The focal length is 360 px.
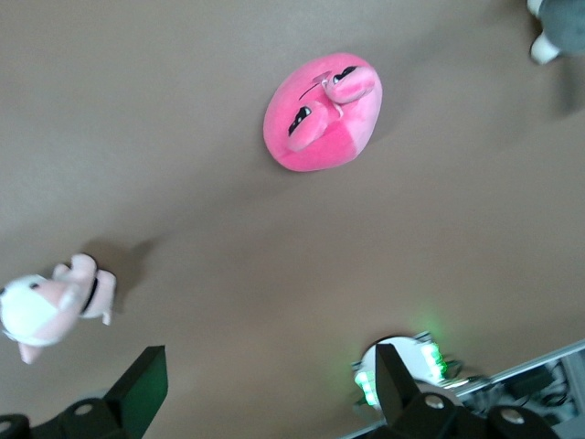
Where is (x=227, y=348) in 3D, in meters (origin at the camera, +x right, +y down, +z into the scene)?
(-0.147, 0.279, 0.769)

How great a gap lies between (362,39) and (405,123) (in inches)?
5.98

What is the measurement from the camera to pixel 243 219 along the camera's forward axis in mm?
659

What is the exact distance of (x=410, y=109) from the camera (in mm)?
593

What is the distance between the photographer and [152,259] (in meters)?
0.68

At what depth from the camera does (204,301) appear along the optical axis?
72.2 cm

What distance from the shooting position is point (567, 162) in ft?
2.08

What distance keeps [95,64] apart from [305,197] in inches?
15.86

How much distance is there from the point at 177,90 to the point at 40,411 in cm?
80.9

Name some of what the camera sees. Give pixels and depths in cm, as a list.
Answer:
- round hot-pink blob (323, 113): 41.5 cm

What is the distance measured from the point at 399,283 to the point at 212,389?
1.607 feet

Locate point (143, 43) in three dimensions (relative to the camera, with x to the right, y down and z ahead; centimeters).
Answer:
(-23.4, -27.6, 54.5)

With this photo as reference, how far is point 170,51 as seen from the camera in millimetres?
550

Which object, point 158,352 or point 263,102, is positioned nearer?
point 158,352

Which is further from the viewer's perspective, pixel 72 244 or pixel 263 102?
pixel 72 244

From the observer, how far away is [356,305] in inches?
29.04

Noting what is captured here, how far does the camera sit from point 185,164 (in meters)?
0.62

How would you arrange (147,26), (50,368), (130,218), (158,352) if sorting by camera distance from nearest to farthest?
1. (158,352)
2. (147,26)
3. (130,218)
4. (50,368)
